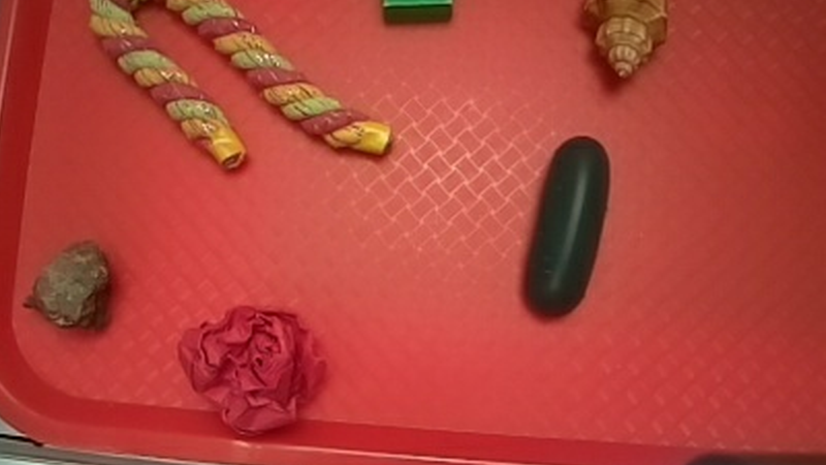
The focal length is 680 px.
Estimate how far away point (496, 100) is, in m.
0.299
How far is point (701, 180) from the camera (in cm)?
29.4
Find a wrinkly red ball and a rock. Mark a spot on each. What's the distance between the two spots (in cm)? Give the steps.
Wrinkly red ball: pixel (252, 368), depth ≈ 25.8 cm
Rock: pixel (71, 286), depth ≈ 27.0 cm
Difference in the image plane ≈ 8.1 cm
Depth difference = 27.0 - 25.8 = 1.2 cm
Total distance = sqrt(difference in the image plane^2 + depth difference^2) = sqrt(8.1^2 + 1.2^2) = 8.2 cm
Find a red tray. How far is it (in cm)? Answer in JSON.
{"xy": [785, 81], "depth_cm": 29.7}
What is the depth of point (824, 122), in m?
0.295
